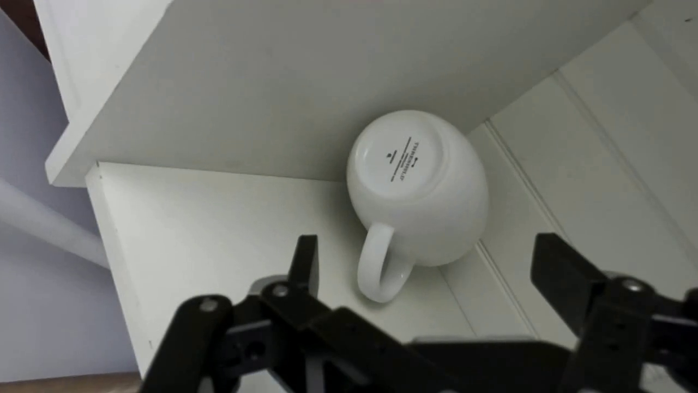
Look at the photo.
(1) Which is closer to the camera if you compare the bottom shelf seen at (x=218, y=229) and the white mug seen at (x=431, y=207)?
Solution: The bottom shelf is closer to the camera.
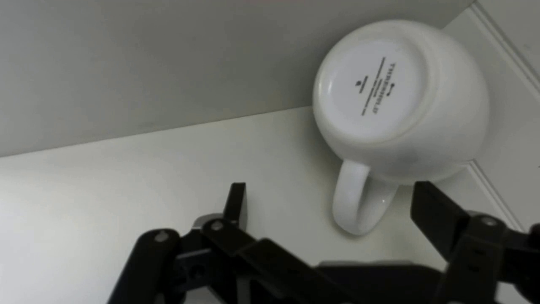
(2) Which is closer to the camera if you compare point (x=22, y=244) and the handle seen at (x=348, y=198)?
Solution: Point (x=22, y=244) is closer to the camera.
